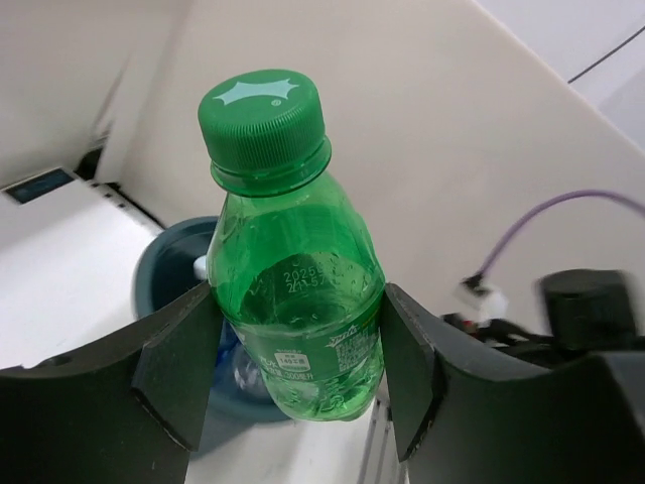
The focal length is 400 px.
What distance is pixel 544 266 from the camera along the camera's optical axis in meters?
0.59

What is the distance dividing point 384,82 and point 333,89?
72mm

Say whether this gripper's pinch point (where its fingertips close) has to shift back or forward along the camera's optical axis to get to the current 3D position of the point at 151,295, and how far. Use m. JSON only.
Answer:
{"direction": "forward", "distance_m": 0.202}

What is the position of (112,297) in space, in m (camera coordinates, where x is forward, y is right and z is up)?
(0.575, -0.296, -0.076)

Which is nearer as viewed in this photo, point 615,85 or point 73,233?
point 73,233

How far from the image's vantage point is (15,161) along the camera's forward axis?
56.1 centimetres

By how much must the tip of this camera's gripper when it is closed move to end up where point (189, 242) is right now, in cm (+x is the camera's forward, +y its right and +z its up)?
(27.6, -12.9, 2.0)

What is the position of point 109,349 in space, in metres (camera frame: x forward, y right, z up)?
(0.083, -0.044, -0.022)

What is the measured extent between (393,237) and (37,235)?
534 mm

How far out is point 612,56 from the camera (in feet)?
2.11

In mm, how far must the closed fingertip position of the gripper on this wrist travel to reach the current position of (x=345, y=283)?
32

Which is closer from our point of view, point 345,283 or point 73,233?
point 345,283

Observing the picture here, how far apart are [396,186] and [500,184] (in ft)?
0.47

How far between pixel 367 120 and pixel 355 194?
4.52 inches

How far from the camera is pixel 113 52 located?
0.55 meters

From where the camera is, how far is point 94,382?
2.54 inches

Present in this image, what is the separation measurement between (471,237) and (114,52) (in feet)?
1.91

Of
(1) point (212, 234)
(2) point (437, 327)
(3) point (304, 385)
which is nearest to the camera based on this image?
(2) point (437, 327)

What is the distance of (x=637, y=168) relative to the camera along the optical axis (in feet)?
1.61

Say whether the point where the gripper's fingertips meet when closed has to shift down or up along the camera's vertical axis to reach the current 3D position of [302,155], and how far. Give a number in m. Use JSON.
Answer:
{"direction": "up", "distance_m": 0.039}

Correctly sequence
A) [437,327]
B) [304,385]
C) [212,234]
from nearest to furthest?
[437,327], [304,385], [212,234]

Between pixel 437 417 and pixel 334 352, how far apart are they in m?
0.06

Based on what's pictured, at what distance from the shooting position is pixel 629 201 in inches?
20.33

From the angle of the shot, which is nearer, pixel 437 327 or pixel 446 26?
pixel 437 327

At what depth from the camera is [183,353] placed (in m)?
0.11

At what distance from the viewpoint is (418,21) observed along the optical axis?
1.591 ft

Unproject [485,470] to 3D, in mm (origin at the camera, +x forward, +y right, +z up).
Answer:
(61, 27, -35)
